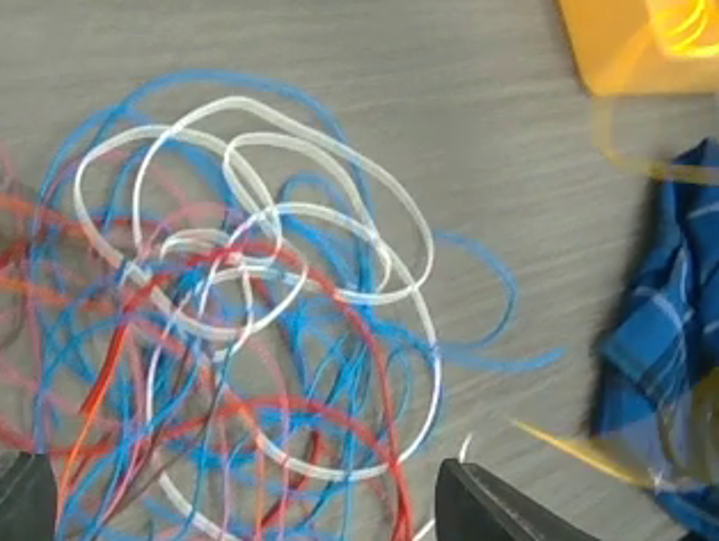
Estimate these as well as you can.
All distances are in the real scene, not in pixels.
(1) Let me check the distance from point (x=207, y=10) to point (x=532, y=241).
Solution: Straight line: 0.225 m.
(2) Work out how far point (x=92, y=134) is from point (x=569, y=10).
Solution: About 0.344 m.
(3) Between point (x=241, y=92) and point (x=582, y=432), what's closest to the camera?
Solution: That's point (x=241, y=92).
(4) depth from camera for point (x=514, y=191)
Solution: Roughly 0.537 m from the viewpoint.
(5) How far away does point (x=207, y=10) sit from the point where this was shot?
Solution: 0.436 m, roughly.
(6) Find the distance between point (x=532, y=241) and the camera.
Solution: I'd say 0.535 m.
